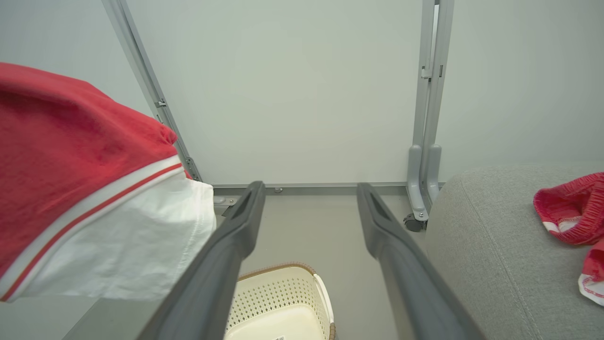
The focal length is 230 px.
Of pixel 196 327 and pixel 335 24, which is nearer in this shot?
pixel 196 327

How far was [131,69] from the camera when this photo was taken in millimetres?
754

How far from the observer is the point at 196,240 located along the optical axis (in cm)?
21.2

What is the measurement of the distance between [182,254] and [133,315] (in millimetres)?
735

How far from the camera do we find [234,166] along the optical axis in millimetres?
1036

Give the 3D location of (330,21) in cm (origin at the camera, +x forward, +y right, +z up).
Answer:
(68.6, 8.5, 44.6)

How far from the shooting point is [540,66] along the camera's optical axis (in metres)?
0.621

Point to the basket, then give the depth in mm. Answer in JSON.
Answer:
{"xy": [283, 302], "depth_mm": 604}

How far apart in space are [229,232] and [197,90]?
3.102 feet

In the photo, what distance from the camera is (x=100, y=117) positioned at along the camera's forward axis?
0.536 ft

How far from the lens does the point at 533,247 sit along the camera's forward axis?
0.972 feet

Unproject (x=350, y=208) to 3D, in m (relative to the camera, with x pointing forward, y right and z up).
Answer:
(0.932, 0.197, -0.161)

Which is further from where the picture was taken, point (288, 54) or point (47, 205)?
point (288, 54)

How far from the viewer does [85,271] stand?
17.0 centimetres

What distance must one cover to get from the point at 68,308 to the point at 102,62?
0.692 metres

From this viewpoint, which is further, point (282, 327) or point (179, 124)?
point (179, 124)

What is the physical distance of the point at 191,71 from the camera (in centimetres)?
84.7

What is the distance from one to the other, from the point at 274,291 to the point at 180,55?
2.795 ft
